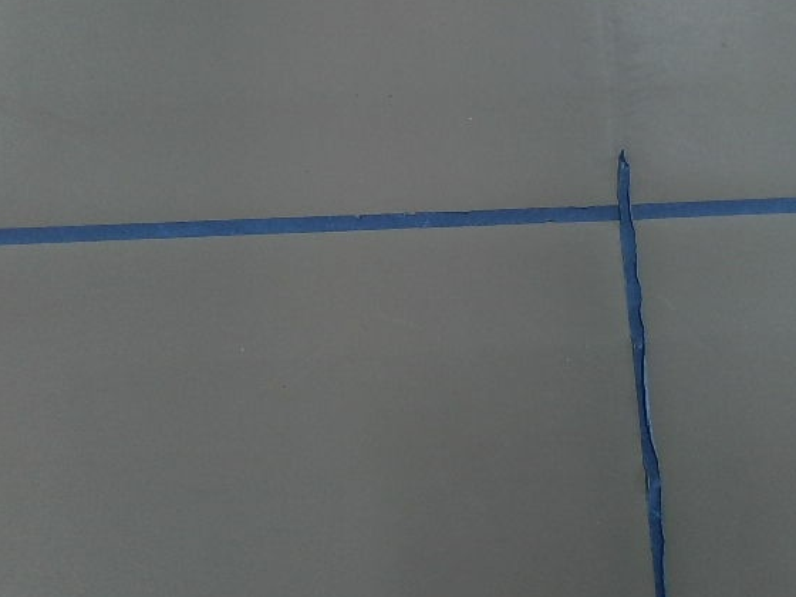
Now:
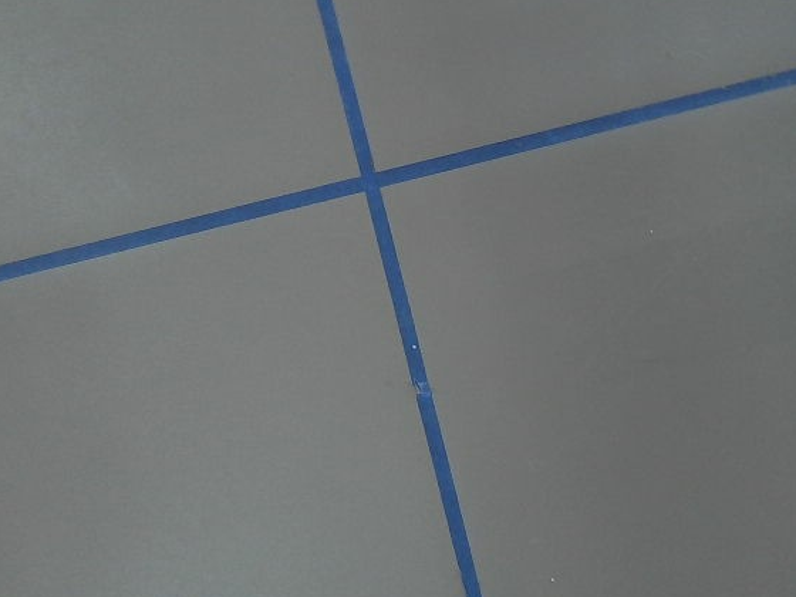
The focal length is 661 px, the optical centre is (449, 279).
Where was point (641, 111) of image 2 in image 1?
[268, 223]
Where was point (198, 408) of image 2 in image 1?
out of view
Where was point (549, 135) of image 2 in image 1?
[165, 228]
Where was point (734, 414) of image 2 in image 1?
[290, 571]
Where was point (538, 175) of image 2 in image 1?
[142, 267]
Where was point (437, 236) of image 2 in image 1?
[17, 309]
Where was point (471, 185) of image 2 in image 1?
[69, 263]
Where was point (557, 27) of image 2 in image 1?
[203, 123]
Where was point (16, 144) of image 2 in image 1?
out of view
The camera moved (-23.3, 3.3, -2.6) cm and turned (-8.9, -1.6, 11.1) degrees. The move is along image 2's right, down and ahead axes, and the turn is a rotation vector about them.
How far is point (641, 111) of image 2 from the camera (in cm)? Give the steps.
Match in image 1: (268, 223)
Lens distortion: small
Without the rotation = (268, 223) rotated by (8.9, 1.6, -11.1) degrees = (266, 154)
Disparity in x = 266 − 641 = -375 px
Pixels from centre = 266 − 449 = -183 px
Depth = (focal length × move right − pixels from centre × move ahead) / disparity = (661 × (-23.3) − (-183) × (-2.6)) / (-375) = (-15401.3 − 475.8) / (-375) = -15877.1 / (-375) = 42.3 cm
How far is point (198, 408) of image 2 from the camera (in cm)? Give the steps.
Match in image 1: out of view, so can't triangulate
Estimated depth ≈ 42.1 cm
